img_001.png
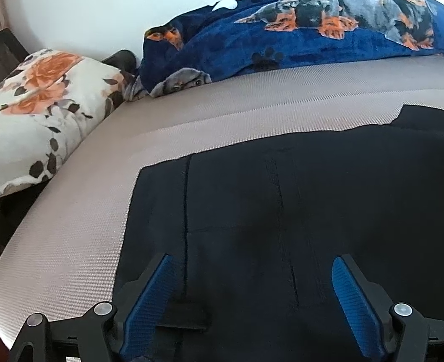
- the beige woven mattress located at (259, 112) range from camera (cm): 32.9
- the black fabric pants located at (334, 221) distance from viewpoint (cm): 14.6
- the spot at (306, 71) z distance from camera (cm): 40.9
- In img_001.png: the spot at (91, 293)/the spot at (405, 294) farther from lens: spot at (91, 293)
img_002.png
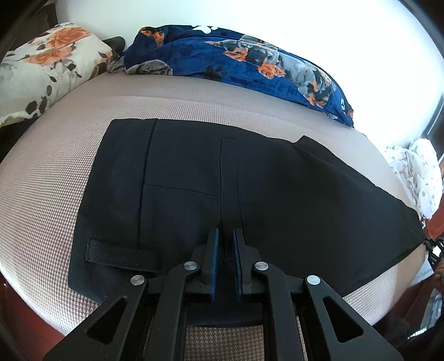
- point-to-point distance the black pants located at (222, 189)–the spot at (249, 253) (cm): 6.3
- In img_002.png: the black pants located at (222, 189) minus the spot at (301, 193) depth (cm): -2.7
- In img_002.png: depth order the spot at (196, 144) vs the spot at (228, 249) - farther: spot at (196, 144)
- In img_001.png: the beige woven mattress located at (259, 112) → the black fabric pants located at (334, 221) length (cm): 21.7
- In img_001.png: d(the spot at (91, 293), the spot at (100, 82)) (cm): 50.5
